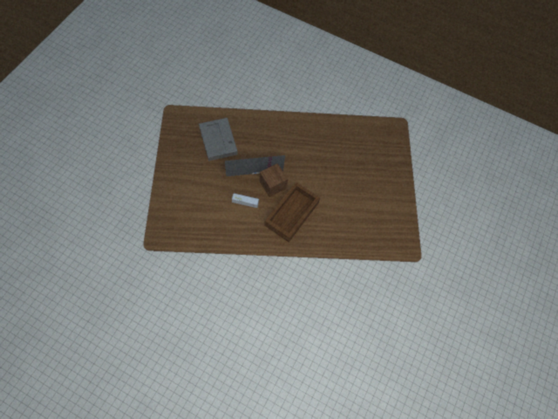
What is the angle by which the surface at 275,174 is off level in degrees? 0
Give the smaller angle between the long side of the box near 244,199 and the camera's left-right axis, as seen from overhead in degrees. 12
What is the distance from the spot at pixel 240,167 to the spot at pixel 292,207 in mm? 127
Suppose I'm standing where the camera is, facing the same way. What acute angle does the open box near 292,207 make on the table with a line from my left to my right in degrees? 54
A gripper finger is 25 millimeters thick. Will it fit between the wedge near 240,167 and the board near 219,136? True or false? false
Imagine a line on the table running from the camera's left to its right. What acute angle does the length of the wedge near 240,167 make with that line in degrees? 8
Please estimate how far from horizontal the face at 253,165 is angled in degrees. 90
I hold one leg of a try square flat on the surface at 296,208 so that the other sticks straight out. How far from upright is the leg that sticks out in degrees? 0
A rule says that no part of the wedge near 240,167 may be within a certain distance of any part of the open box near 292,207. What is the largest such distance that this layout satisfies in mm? 43
